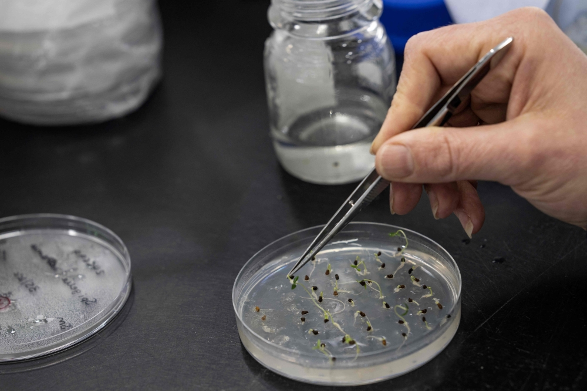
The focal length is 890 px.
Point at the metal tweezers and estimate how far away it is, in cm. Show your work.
Location: (427, 120)
Opposite edges: (287, 275), (511, 37)
Size in the image = sqrt((511 - 287)**2 + (275 - 37)**2) = 327 px
True size ~ 12.6 cm
Distance from the camera = focal length * true size / size in the image = 890 * 12.6 / 327 = 34.3 cm
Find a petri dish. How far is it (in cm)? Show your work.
Location: (359, 293)
Opposite edges: (236, 317), (459, 293)
Size in the image = sqrt((459 - 236)**2 + (317 - 293)**2) = 224 px
True size ~ 9.1 cm
Distance from the camera = focal length * true size / size in the image = 890 * 9.1 / 224 = 36.2 cm
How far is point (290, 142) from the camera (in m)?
0.442
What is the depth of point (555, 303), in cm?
35.2
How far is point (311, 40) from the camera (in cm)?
42.3
